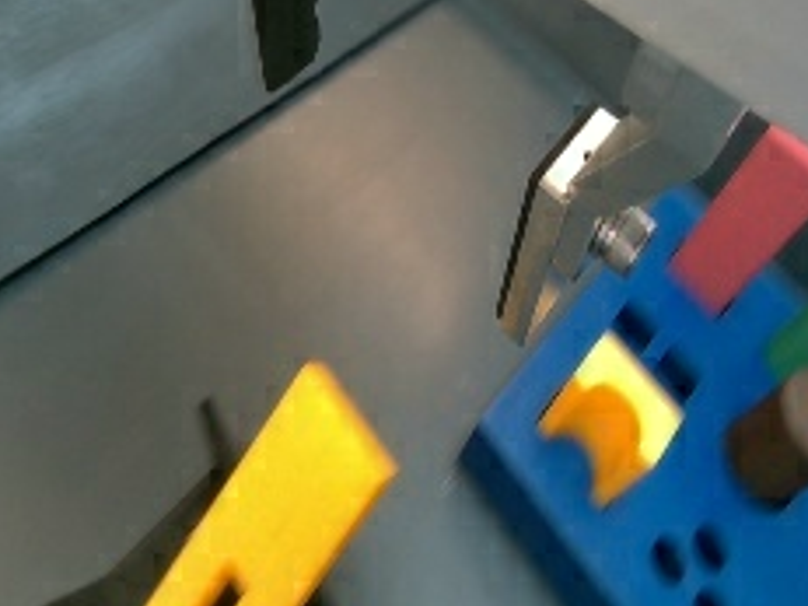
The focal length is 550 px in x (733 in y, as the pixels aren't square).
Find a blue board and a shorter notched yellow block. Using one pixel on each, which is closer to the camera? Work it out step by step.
Blue board: at (708, 600), depth ≈ 28.8 cm
Shorter notched yellow block: at (316, 467), depth ≈ 23.7 cm
Depths: 23.7 < 28.8
Answer: shorter notched yellow block
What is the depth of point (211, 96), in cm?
42.6
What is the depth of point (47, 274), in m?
0.370
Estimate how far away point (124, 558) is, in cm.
29.7
